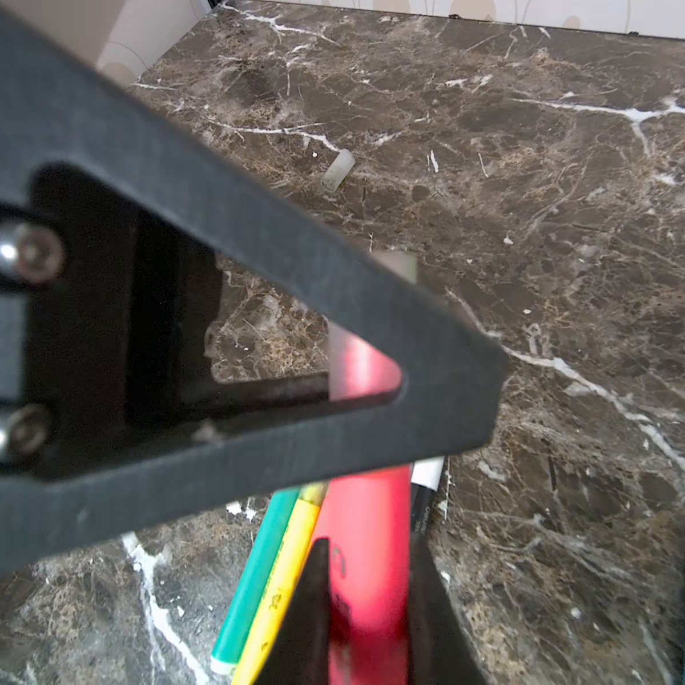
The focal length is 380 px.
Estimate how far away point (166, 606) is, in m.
0.225
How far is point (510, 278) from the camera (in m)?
0.267
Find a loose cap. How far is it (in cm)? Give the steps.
Pixel: (337, 169)
Opposite edges: (325, 190), (350, 152)
Size in pixels = sqrt((350 - 325)^2 + (190 - 152)^2) = 45 px
Physical size: about 4.1 cm
Depth = focal length * physical size / size in pixels = 380 * 4.1 / 45 = 34.6 cm
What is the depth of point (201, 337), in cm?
8.6
